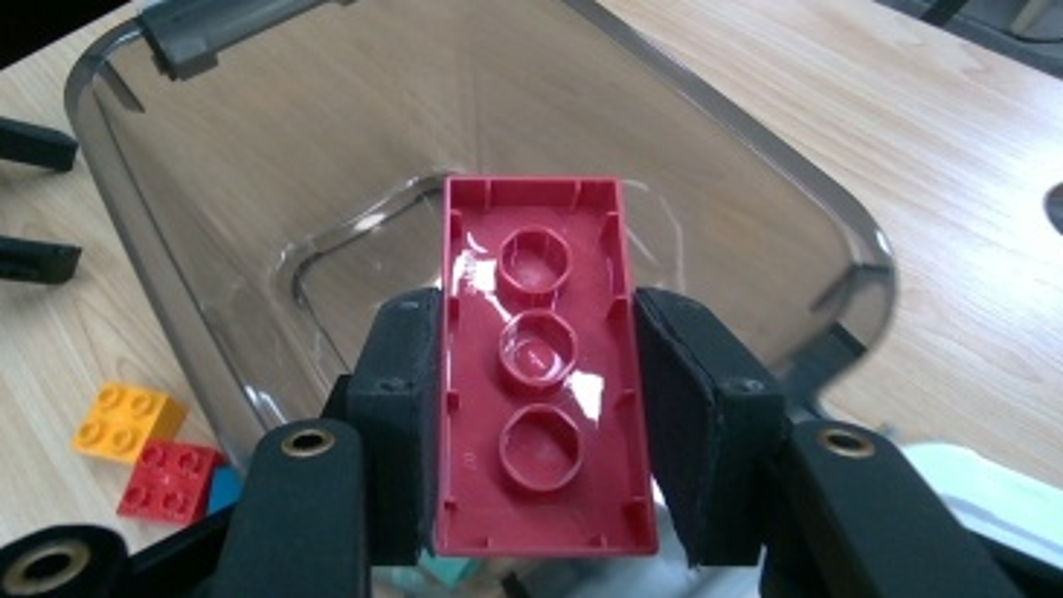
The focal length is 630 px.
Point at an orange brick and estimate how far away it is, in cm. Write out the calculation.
Location: (135, 413)
Endpoints: (87, 414), (175, 434)
Span in pixels = √((175 − 87)² + (434 − 414)²) = 90 px
Physical span ≈ 3.6 cm
Distance = focal length × physical span / span in pixels = 630 × 3.6 / 90 = 25.2 cm
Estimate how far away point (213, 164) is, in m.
0.272
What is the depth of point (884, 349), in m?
0.279
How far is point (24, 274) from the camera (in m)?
0.304
